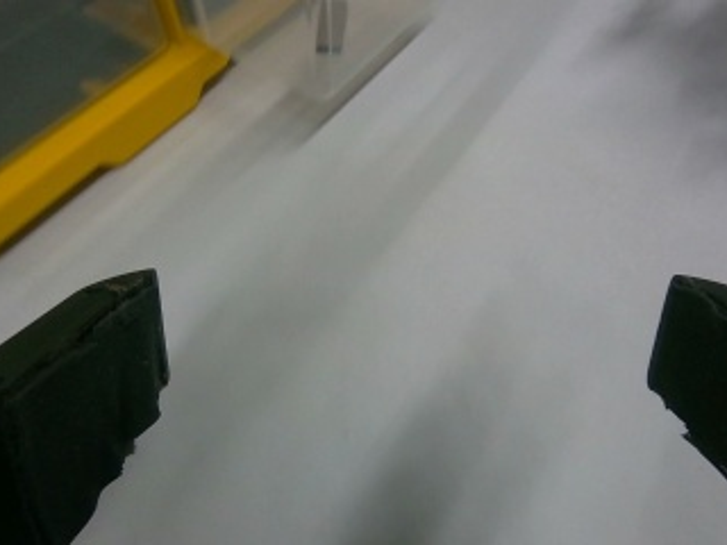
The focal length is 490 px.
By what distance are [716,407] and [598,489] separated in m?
0.096

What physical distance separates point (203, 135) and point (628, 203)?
197mm

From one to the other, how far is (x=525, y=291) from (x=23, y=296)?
0.196 meters

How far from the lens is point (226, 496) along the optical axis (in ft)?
0.509

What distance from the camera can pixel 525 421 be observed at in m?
0.167

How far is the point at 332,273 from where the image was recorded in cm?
19.7

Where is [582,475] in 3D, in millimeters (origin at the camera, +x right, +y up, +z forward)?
(71, -66, 159)

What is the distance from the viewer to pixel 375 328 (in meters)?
0.185

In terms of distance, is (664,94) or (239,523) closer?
(239,523)

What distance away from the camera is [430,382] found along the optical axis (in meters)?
0.174

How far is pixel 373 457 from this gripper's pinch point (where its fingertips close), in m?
0.072

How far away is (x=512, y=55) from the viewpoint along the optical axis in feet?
0.874

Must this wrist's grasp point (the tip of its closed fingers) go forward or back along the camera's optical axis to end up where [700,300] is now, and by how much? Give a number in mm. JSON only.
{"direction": "back", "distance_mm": 36}

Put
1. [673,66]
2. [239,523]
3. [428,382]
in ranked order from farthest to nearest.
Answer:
[673,66], [428,382], [239,523]

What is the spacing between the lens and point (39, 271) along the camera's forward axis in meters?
0.196

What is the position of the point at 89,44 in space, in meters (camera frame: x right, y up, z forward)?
(-0.111, 0.092, 0.198)

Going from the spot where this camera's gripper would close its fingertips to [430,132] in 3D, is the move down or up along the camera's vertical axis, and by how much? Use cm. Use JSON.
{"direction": "up", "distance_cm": 7.5}

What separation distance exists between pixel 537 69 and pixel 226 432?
0.765 ft

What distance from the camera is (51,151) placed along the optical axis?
196mm

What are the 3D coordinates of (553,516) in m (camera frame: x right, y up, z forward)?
(0.059, -0.076, 0.153)

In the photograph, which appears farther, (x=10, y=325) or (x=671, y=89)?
(x=671, y=89)

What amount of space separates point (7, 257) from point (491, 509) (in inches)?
8.15

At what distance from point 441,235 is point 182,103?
139 millimetres

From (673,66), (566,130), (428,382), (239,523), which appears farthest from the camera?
(673,66)

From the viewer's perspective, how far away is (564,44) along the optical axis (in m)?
0.272

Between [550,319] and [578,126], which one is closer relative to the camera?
[550,319]

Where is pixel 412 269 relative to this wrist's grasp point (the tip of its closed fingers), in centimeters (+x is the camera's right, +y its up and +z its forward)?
(1.0, 0.9, 8.4)
